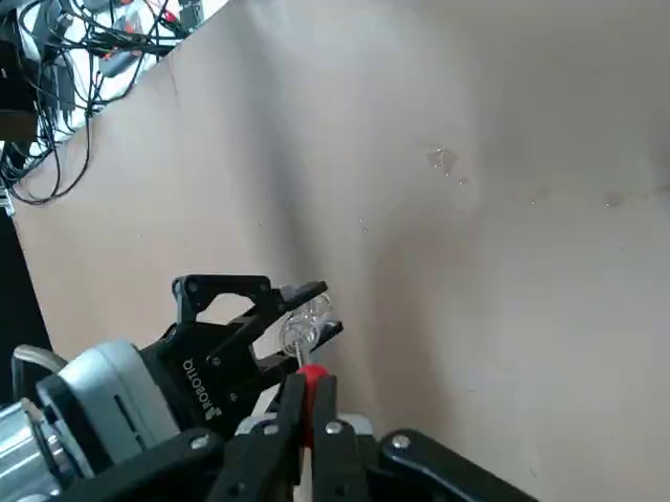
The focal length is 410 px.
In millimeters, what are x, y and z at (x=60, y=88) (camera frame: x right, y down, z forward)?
(-553, -330, 804)

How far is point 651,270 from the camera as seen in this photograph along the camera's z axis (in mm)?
339

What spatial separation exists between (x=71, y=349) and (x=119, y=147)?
0.625 meters

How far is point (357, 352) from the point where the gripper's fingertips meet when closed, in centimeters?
38.4

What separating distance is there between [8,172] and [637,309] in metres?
1.329

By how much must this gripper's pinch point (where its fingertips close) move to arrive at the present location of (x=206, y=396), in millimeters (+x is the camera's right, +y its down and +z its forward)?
(-66, 29, 77)

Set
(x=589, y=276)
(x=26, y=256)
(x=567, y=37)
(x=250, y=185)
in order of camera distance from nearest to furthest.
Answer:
(x=567, y=37) < (x=589, y=276) < (x=250, y=185) < (x=26, y=256)

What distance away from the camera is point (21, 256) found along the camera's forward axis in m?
1.162

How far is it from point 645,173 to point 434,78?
205 mm

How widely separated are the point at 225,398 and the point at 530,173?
32.5cm

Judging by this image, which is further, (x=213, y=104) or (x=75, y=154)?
(x=75, y=154)

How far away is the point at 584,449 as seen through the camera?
1.304 feet

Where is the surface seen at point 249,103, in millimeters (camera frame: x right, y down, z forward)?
(-118, -204, 550)

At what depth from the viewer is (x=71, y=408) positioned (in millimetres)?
138

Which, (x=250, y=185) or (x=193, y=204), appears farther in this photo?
(x=193, y=204)

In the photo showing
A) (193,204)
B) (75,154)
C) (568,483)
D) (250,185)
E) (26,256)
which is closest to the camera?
(568,483)

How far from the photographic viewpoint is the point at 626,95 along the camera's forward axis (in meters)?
0.326

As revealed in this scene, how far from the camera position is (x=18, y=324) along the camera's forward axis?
3.829 ft

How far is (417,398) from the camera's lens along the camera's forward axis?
49.5cm

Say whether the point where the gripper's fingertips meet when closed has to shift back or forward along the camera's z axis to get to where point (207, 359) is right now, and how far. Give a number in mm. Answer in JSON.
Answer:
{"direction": "forward", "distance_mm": 80}

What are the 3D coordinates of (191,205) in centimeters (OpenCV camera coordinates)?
(-23.8, -7.7, 66.2)

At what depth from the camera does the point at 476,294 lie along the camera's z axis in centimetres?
42.8

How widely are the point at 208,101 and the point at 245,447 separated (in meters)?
0.585

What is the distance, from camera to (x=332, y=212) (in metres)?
0.511

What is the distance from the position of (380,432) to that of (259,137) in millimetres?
429

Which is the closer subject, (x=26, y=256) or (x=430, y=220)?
(x=430, y=220)

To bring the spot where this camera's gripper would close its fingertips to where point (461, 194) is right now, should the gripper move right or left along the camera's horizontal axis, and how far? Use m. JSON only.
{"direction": "right", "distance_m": 0.137}
